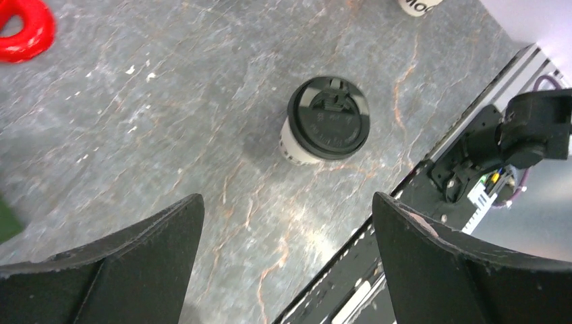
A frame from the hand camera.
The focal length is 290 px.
> To grasp the black lid seen at [328, 111], what opening width is needed? Answer in m.
0.083
